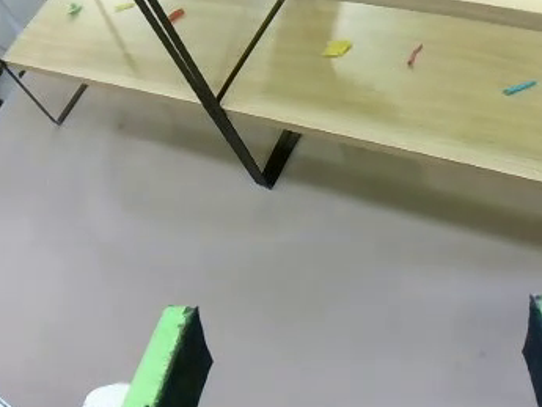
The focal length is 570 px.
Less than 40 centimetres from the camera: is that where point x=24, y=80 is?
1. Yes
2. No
2
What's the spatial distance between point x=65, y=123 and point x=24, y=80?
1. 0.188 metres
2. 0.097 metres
1
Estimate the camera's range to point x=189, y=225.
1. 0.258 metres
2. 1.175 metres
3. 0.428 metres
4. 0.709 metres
4
